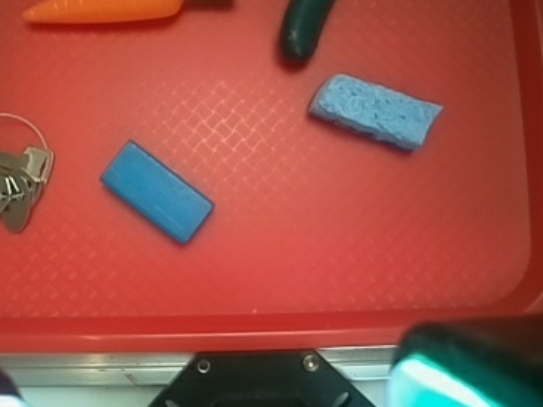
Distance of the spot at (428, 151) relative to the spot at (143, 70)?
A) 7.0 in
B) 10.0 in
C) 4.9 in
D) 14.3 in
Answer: A
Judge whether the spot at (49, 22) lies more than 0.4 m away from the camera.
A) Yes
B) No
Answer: B
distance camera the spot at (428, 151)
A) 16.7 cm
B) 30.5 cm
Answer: B
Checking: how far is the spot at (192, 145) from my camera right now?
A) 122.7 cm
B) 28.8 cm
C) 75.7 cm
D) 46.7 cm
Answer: B
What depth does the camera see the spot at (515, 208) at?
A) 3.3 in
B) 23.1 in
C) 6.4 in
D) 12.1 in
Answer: D
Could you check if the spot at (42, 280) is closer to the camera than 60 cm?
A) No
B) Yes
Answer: B
